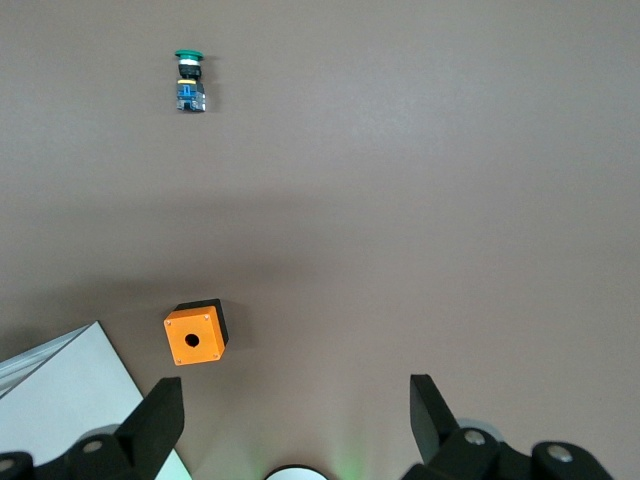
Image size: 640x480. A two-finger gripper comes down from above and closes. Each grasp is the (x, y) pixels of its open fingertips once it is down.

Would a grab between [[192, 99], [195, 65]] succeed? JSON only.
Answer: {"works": false, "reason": "too_narrow"}

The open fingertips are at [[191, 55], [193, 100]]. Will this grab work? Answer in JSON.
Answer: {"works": false, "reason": "too_narrow"}

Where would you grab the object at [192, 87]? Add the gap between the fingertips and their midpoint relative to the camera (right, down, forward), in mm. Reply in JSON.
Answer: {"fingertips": [[175, 89], [209, 84]], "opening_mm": 51, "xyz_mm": [-189, -225, 560]}

